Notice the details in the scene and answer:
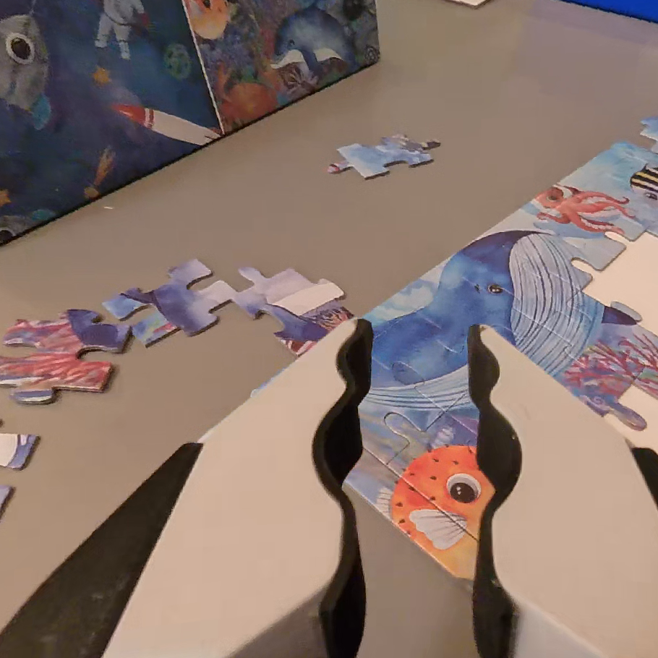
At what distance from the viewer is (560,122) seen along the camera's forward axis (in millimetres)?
386

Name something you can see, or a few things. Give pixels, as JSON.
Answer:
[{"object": "part-built sea-scene jigsaw", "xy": [486, 312]}]

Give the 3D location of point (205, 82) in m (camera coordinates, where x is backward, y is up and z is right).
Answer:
(-0.353, 0.132, -0.061)

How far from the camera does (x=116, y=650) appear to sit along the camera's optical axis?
0.066 m

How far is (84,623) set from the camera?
70mm

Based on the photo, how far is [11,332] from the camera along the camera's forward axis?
26.2 centimetres

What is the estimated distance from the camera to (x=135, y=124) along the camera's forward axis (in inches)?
13.10

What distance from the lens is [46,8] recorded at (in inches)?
11.40

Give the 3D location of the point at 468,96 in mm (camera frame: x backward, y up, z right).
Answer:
(-412, 159, 102)

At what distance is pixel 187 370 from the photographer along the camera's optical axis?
0.805ft

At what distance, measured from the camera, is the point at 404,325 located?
0.843ft
